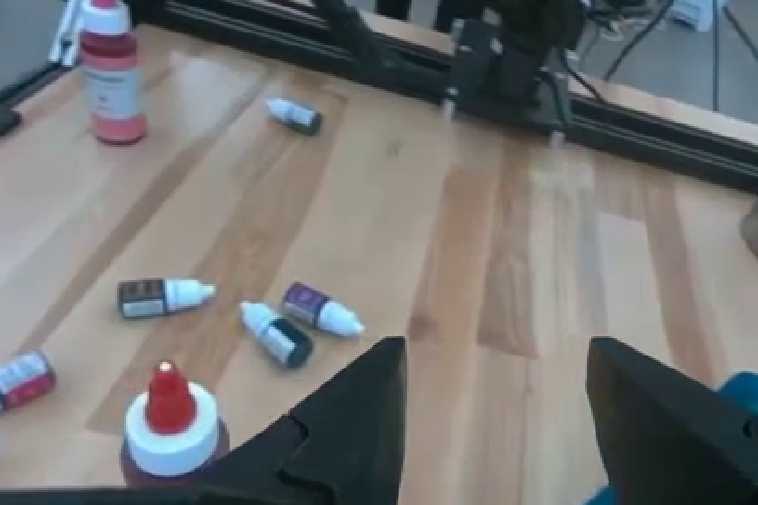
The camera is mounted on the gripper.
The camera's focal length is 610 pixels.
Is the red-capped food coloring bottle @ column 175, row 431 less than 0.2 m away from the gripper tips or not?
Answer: Yes.
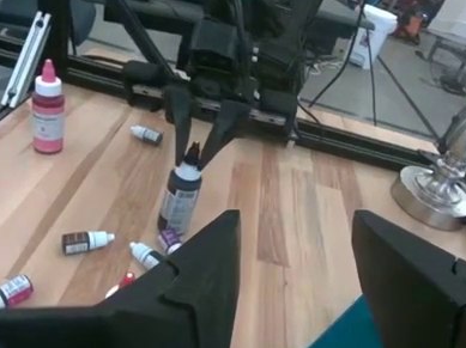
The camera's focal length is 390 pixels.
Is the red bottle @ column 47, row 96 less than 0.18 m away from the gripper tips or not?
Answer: No.
